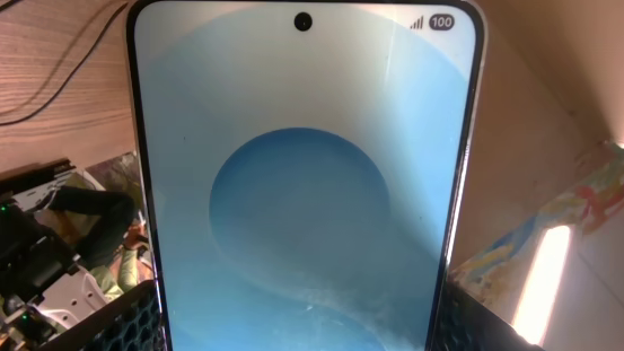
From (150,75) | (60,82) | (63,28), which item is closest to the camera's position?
(150,75)

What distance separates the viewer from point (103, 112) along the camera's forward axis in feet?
1.800

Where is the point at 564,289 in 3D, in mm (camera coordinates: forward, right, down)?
(2383, 1625, 733)

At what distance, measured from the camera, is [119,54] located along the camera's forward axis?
1.483 feet

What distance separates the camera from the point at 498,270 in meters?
2.619

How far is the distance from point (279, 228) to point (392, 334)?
4.0cm

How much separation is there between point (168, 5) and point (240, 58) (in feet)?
0.054

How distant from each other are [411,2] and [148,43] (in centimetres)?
5.1

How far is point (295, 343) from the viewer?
0.308 ft

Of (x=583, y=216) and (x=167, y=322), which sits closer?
(x=167, y=322)

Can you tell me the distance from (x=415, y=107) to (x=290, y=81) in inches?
1.01

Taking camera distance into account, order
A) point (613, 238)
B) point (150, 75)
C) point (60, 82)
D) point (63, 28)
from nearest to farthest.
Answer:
point (150, 75) → point (63, 28) → point (60, 82) → point (613, 238)

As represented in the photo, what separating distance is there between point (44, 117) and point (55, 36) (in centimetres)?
14.3

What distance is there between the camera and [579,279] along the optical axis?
238.0 cm

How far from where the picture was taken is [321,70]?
71 mm

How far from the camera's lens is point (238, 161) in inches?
3.06

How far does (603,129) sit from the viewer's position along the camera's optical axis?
0.813 meters

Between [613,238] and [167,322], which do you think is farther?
[613,238]

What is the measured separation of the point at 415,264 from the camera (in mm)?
86

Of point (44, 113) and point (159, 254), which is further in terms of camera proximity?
point (44, 113)

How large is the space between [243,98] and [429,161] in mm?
41

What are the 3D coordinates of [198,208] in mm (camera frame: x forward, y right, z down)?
(81, -25, 7)

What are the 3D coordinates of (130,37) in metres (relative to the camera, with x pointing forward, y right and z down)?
(0.069, -0.035, -0.027)
